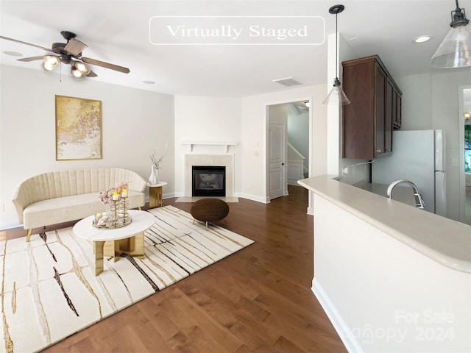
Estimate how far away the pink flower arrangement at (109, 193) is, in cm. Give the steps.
Opposite edges: (100, 200), (128, 183)
Real span ≈ 38.6 cm
Span in the image = √((128 − 100)² + (200 − 183)²) = 33 px
Focal length ≈ 210 px
Distance = focal length × real span ÷ span in the image = 210 × 38.6 ÷ 33 = 245.6 cm
